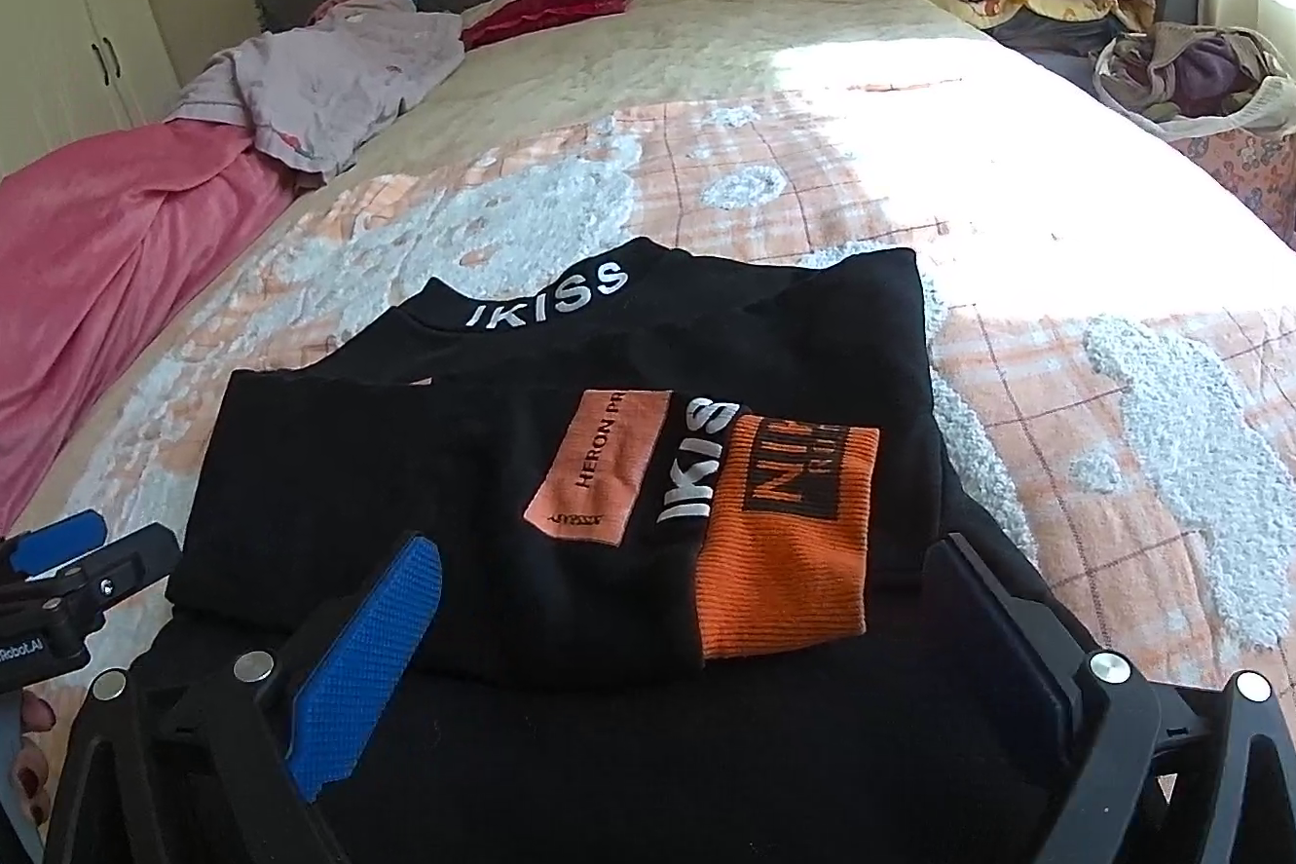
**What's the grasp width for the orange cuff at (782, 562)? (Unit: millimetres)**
51 mm.

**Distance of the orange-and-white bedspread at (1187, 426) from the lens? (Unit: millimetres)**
188 mm.

